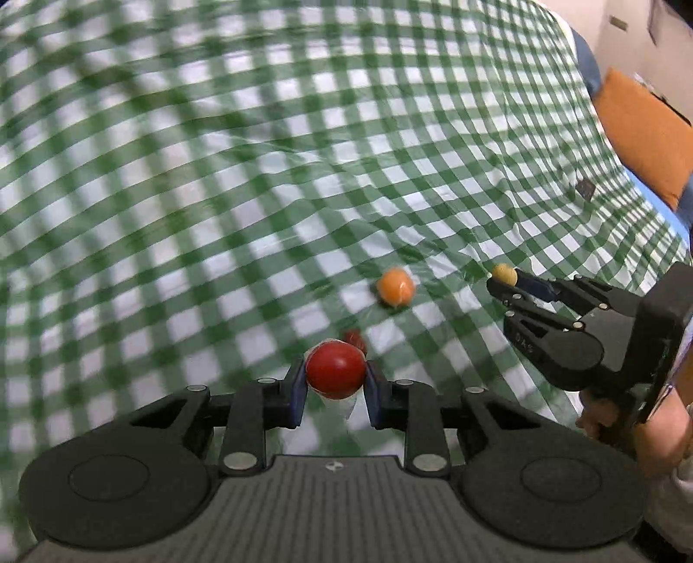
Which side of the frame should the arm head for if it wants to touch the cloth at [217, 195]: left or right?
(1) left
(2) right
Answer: (1) left
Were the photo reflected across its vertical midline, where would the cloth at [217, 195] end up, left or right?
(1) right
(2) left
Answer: (1) right
